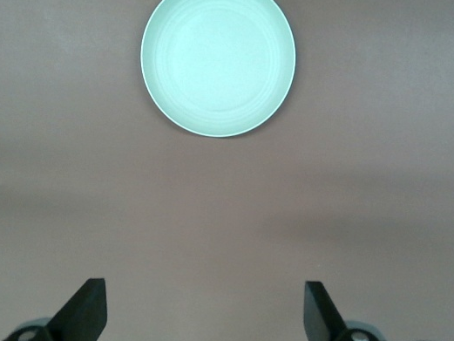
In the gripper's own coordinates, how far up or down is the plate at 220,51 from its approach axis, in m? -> 0.191 meters up
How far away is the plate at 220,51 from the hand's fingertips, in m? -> approx 0.415 meters
